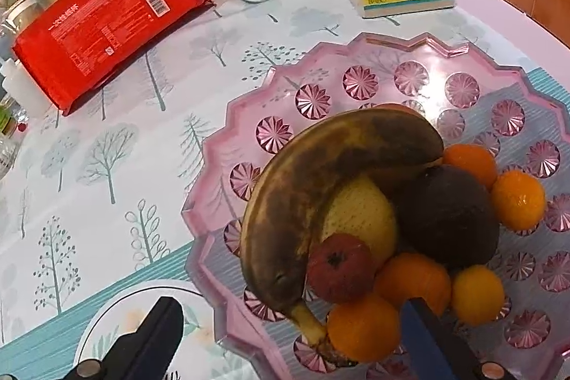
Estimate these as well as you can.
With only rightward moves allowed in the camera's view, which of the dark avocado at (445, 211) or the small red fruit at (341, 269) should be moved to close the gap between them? the small red fruit
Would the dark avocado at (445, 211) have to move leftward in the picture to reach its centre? yes
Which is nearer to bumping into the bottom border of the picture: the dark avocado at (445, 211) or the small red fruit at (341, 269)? the small red fruit
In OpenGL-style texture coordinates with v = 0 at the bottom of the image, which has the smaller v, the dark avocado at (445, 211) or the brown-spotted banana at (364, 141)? the dark avocado
